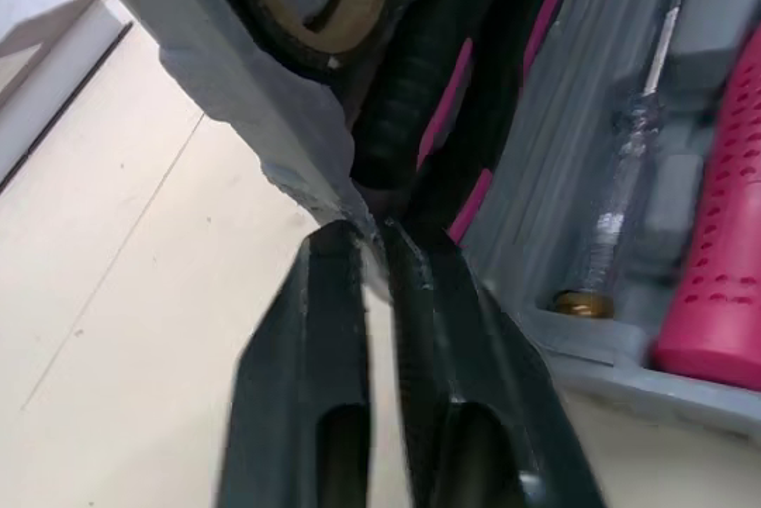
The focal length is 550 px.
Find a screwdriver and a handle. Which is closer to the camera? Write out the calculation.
Screwdriver: pixel (619, 207), depth ≈ 13.2 cm
Handle: pixel (414, 78), depth ≈ 9.3 cm
Comparison: 9.3 < 13.2
Answer: handle
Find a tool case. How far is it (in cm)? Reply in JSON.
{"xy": [526, 228], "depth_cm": 13.4}
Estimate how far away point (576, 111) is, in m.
0.147
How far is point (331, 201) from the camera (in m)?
0.097
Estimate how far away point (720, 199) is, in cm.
11.6
